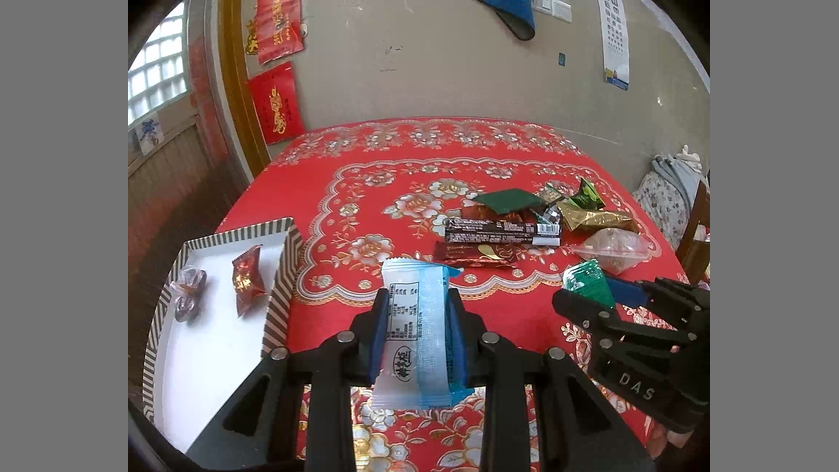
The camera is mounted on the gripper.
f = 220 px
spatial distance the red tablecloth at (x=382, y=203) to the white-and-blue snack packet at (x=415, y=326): 22.0 cm
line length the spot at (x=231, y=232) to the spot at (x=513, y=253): 33.9 cm
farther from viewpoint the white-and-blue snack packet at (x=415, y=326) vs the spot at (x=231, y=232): The spot at (x=231, y=232)
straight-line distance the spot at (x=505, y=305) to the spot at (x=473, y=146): 35.6 cm
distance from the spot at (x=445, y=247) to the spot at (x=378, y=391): 16.5 cm
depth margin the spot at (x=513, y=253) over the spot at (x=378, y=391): 13.2 cm
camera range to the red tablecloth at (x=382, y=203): 29.6 cm
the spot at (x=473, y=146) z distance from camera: 43.2 cm
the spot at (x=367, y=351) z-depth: 7.3 cm
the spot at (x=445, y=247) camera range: 23.1 cm
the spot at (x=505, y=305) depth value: 18.7 cm
